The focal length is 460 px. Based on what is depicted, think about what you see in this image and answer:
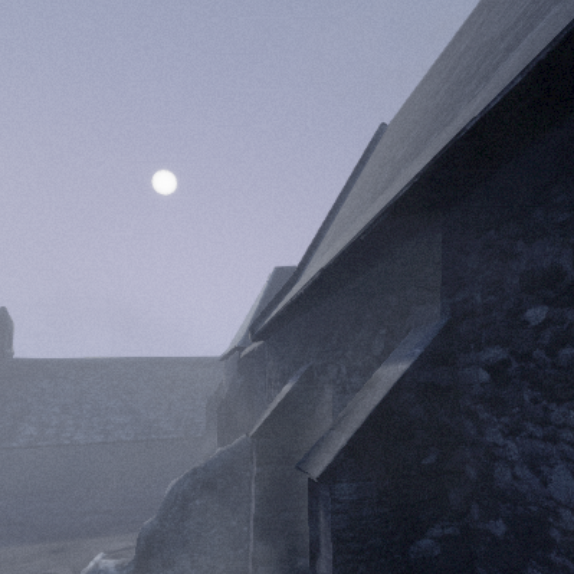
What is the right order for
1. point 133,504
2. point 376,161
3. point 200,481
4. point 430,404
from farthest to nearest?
point 133,504 > point 376,161 > point 200,481 > point 430,404

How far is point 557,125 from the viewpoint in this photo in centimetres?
267

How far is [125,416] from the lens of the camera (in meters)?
33.4

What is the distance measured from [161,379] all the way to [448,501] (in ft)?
119

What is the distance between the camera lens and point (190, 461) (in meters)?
32.1

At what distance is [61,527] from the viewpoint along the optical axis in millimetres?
20753

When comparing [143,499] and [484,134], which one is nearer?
[484,134]

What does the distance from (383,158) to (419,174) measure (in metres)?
6.98

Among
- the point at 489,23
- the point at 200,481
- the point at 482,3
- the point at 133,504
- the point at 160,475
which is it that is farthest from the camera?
the point at 160,475

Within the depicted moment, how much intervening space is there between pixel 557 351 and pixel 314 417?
17.6ft

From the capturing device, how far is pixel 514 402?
2.90m

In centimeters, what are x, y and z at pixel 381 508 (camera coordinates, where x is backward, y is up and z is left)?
(-321, -161, -69)

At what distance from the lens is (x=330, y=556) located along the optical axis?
122 inches

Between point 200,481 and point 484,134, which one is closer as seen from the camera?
point 484,134

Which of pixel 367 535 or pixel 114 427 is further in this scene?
pixel 114 427

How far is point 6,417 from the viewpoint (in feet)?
105

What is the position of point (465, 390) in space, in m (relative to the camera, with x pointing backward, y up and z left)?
(-3.43, -0.80, -1.38)

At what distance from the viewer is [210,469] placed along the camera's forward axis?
33.8 feet

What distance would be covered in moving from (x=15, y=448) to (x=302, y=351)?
96.6 feet

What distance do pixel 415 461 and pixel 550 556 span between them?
1.02 meters

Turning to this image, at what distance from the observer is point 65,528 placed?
2046cm

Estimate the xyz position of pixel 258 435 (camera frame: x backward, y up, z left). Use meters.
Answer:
(-7.28, -2.38, 0.44)

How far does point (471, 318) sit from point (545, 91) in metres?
1.65
